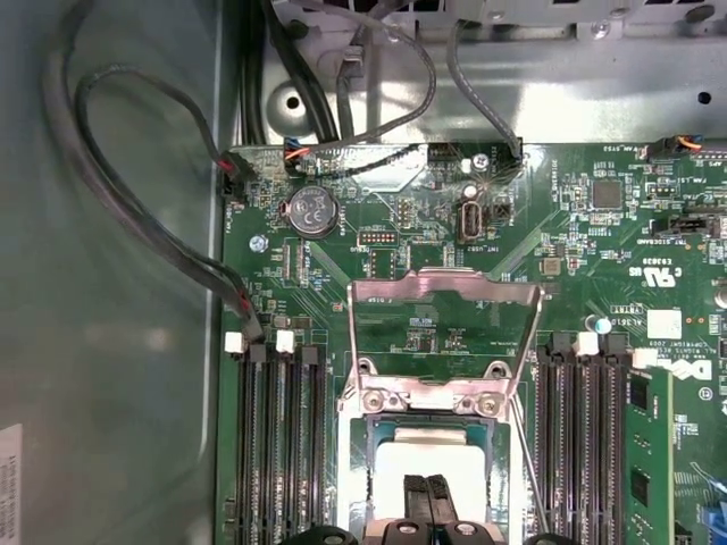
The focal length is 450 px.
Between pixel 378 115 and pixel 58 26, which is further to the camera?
pixel 378 115

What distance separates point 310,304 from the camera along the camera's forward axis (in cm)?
18.5

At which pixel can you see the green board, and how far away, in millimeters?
(375, 204), 185 millimeters

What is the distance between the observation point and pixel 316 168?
187mm

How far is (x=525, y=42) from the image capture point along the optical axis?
0.652 feet

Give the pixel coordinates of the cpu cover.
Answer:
(443, 287)

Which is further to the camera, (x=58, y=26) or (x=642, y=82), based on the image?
(x=642, y=82)

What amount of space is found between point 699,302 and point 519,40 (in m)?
0.135

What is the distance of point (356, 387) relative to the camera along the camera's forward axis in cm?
17.8

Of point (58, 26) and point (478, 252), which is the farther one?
point (478, 252)

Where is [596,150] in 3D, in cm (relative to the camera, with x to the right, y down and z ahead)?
(9.5, -5.3, 18.2)

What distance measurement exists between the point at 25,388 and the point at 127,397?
0.039 metres

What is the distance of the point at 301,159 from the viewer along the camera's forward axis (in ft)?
0.613

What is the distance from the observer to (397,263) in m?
0.184

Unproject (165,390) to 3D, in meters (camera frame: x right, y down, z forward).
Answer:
(-0.067, 0.038, 0.152)

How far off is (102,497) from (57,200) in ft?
0.262

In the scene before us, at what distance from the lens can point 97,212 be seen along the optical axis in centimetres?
11.5

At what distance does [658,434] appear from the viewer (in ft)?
0.512
